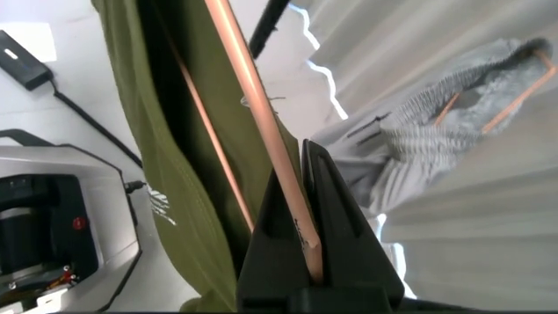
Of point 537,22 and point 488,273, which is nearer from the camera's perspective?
point 537,22

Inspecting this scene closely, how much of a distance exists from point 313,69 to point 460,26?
761 mm

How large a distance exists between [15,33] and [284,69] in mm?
1100

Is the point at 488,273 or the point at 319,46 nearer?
the point at 488,273

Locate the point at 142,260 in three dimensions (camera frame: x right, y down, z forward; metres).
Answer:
(-0.478, 0.363, 0.991)

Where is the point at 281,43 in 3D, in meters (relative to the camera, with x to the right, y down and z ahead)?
(0.014, -0.617, 1.548)

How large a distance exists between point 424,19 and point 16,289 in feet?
5.021

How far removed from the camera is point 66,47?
3.555 feet

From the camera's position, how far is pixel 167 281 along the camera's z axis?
100.3 centimetres

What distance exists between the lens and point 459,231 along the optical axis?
1.092 m

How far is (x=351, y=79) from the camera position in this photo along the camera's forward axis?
57.08 inches

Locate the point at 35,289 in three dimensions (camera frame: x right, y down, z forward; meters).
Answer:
(-0.656, 0.358, 0.755)

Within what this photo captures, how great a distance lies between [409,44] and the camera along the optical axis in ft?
3.723

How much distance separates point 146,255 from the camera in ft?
3.282

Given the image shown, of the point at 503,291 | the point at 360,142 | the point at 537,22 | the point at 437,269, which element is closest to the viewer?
the point at 360,142

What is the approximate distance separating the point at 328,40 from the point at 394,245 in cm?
107.8

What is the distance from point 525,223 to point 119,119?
1458 millimetres

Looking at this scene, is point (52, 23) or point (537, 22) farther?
point (52, 23)

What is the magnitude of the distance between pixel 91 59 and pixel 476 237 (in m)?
1.621

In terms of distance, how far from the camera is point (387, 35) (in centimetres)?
121.0

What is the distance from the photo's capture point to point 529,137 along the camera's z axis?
2.836ft

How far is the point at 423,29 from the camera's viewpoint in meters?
1.071

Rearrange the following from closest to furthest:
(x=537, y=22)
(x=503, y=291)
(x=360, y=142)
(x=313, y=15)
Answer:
(x=360, y=142) < (x=537, y=22) < (x=503, y=291) < (x=313, y=15)
